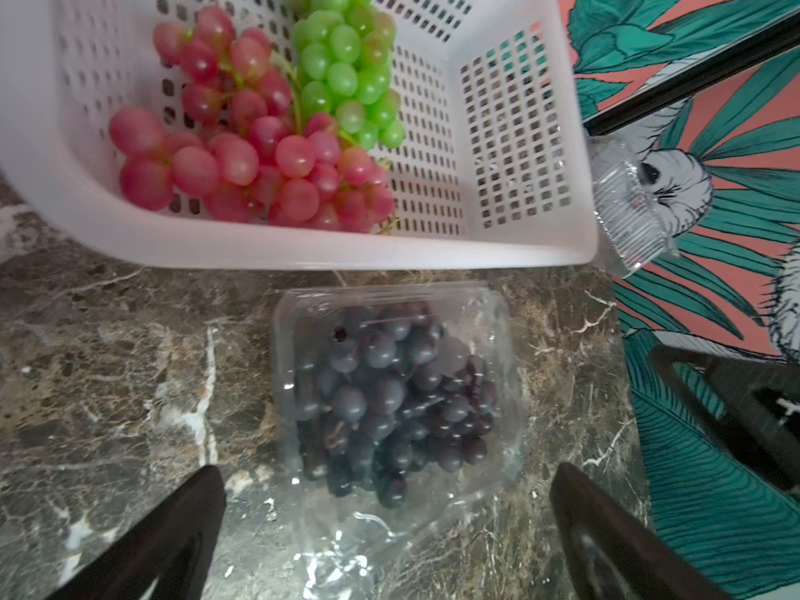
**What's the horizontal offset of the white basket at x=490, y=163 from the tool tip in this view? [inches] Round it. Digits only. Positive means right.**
4

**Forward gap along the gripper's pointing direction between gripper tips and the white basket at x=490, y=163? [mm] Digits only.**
290

